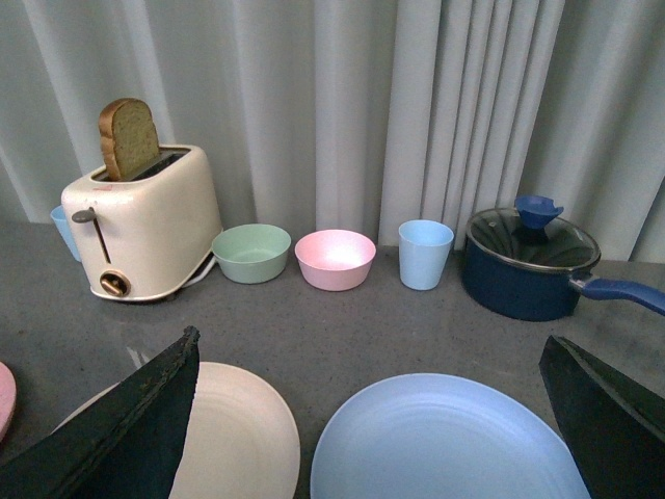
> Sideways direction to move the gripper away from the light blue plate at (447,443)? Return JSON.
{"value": "left"}
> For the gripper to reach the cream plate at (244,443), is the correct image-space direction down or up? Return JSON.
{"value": "down"}
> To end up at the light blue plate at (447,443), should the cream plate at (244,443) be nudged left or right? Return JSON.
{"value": "right"}
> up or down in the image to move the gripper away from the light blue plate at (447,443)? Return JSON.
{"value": "up"}
